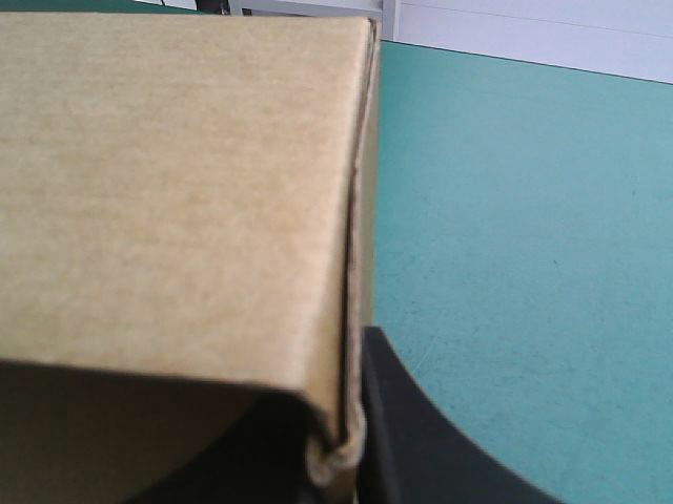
| estimated depth of the point at (472, 124) | 41 cm |
| estimated 3D distance, the point at (543, 231) to the point at (533, 70) | 19 cm |
| camera distance difference the point at (668, 139) vs the point at (530, 243) | 6 cm |
| the point at (668, 139) ↔ the point at (645, 211) distance | 9 cm |
| viewer distance to the point at (645, 211) | 35 cm |
| the point at (472, 124) → the point at (530, 243) length | 12 cm |
| shallower of the point at (533, 70) and the point at (543, 231) | the point at (543, 231) |
| the point at (655, 60) depth (from camera) | 48 cm |
